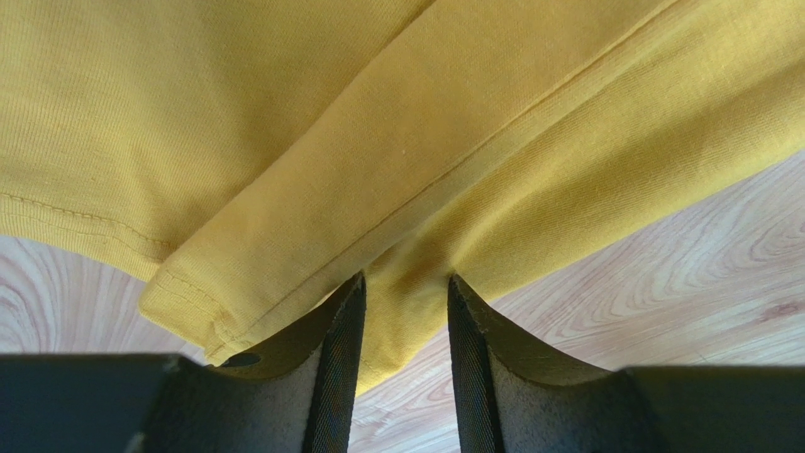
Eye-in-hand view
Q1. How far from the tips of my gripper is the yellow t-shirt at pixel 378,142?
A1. 6.1 cm

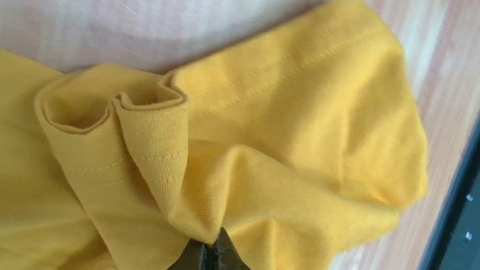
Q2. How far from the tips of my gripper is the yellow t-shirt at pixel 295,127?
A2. 6.7 cm

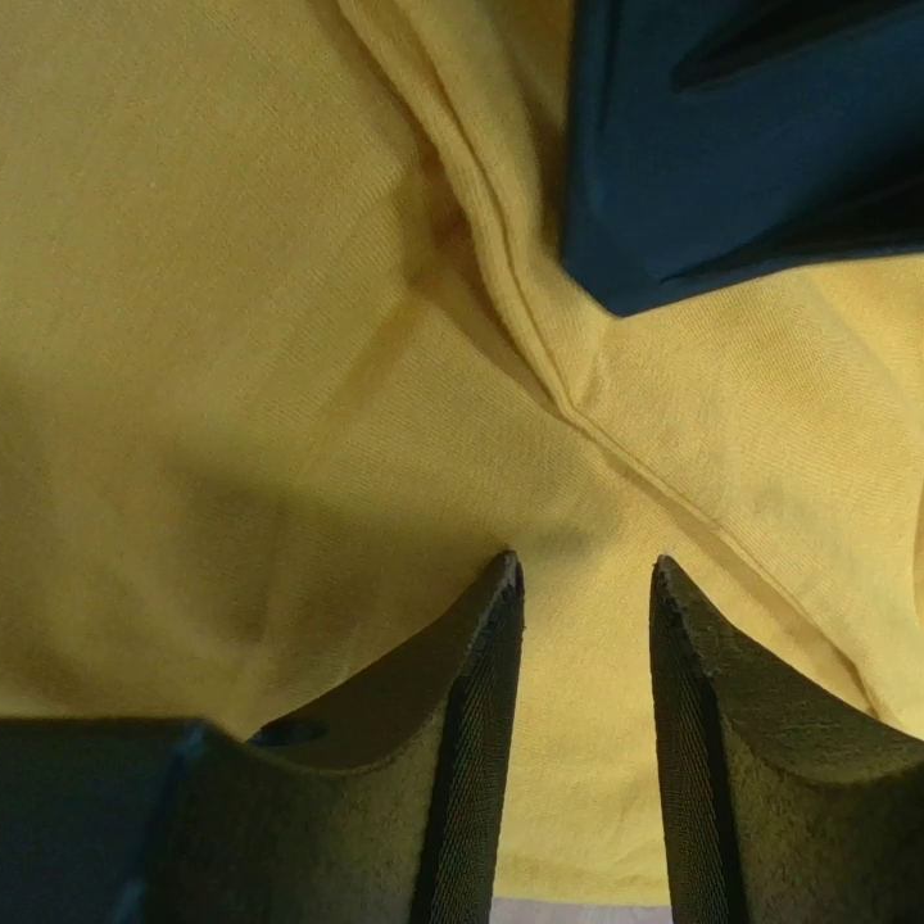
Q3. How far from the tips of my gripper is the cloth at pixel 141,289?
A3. 8.3 cm

